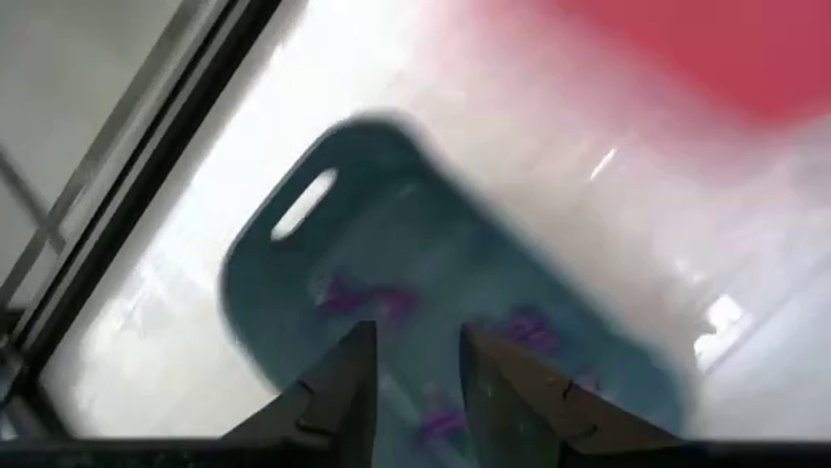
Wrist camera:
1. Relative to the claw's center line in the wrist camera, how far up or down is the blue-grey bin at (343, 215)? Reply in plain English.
About 0.003 metres up.
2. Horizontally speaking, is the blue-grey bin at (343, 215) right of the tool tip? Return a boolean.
False
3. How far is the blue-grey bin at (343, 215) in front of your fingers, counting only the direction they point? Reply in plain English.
0.110 metres or so.
